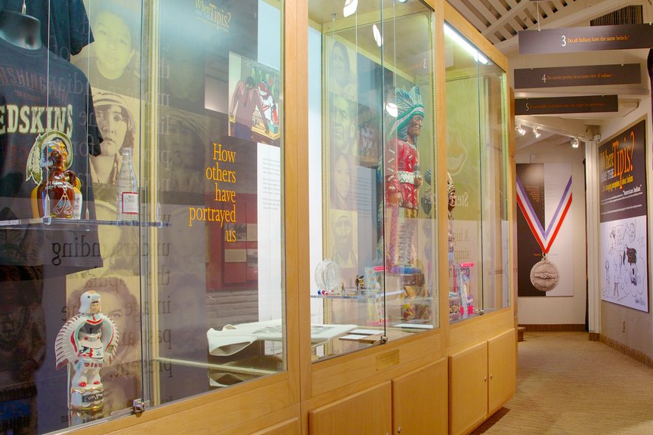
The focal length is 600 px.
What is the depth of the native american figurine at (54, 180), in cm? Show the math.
Edges: (46, 132), (62, 218)
Physical size ~ 22.6 cm
Size in pixels = sqrt((62 - 46)**2 + (218 - 132)**2) = 87 px
Distance from the camera = focal length * physical size / size in pixels = 600 * 22.6 / 87 = 155.9 cm
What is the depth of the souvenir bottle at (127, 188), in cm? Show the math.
Edges: (126, 147), (128, 220)
Physical size ~ 20.9 cm
Size in pixels = sqrt((128 - 126)**2 + (220 - 147)**2) = 73 px
Distance from the camera = focal length * physical size / size in pixels = 600 * 20.9 / 73 = 171.8 cm
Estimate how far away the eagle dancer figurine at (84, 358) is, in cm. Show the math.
Edges: (98, 292), (71, 409)
Physical size ~ 31.5 cm
Size in pixels = sqrt((98 - 71)**2 + (409 - 292)**2) = 120 px
Distance from the camera = focal length * physical size / size in pixels = 600 * 31.5 / 120 = 157.5 cm
